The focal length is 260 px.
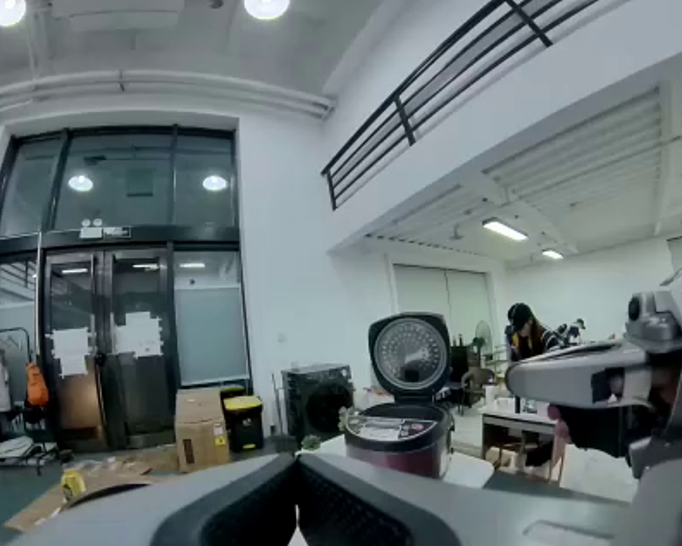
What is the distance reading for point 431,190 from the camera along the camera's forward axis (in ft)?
8.07

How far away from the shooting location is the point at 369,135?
324.2 centimetres

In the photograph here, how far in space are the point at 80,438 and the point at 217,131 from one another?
187.20 inches

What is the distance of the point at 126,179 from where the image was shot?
2793mm

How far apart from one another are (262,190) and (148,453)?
3627 millimetres

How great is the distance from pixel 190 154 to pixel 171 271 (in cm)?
186.8

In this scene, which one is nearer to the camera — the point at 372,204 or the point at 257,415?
the point at 257,415

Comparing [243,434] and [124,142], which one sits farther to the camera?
[124,142]

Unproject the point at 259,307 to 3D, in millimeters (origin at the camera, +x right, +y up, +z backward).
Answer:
(-991, -404, -3031)

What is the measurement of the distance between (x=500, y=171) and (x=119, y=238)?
4289 mm

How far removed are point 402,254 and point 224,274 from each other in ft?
9.71

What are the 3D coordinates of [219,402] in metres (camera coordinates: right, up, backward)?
(-1.263, -1.345, -2.295)

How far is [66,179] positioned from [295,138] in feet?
11.20

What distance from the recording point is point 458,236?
3449mm

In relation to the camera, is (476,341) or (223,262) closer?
(223,262)

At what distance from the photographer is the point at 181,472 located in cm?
159.8

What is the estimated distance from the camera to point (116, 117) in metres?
2.71

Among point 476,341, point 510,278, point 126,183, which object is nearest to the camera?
point 126,183

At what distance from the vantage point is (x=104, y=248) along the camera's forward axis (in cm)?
240.2

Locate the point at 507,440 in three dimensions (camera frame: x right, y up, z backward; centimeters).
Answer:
(143.3, -127.0, -172.7)

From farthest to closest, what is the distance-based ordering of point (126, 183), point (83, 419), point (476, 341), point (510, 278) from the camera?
1. point (510, 278)
2. point (476, 341)
3. point (126, 183)
4. point (83, 419)

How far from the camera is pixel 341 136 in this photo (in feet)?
12.77

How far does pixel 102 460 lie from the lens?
4.978 ft
